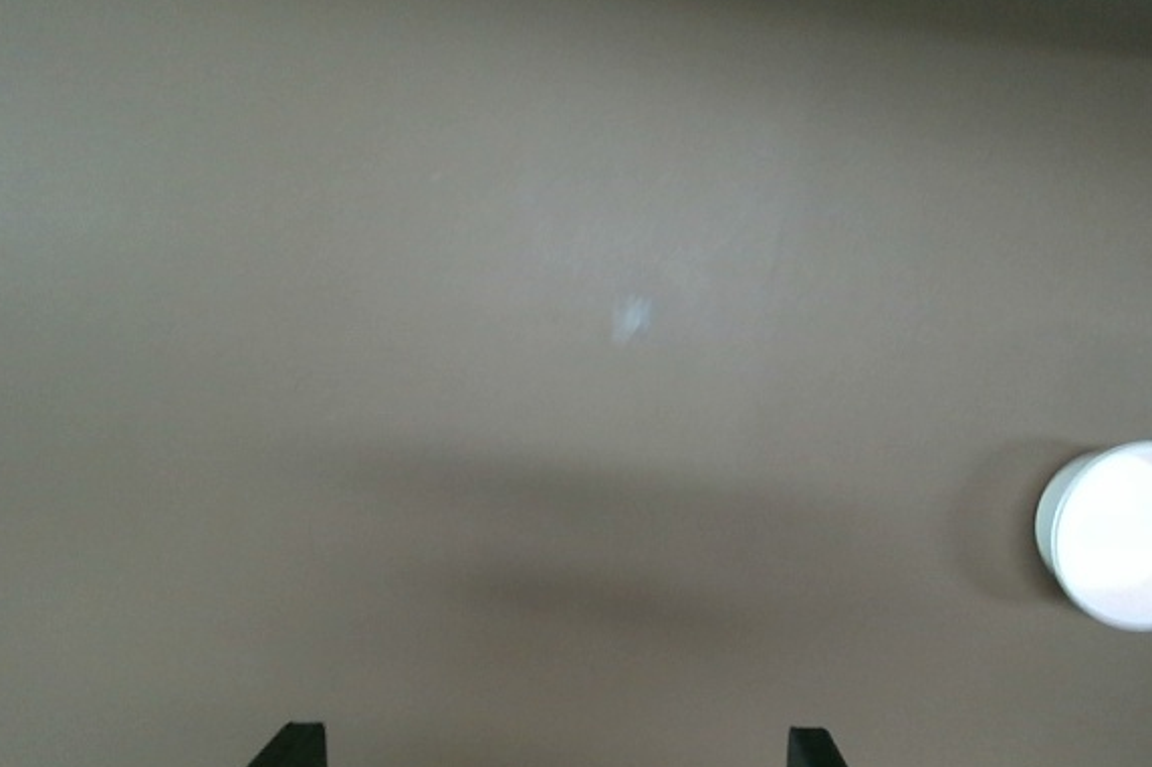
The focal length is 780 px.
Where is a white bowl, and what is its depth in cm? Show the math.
Location: (1138, 527)
Endpoints: (1139, 443), (1139, 628)
Apparent size = 628 − 443 = 185 px
Real size ≈ 12.4 cm
Depth = focal length × real size / apparent size = 780 × 12.4 / 185 = 52.3 cm
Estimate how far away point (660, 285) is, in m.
0.525
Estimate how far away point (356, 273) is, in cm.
52.8
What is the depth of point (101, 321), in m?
0.535
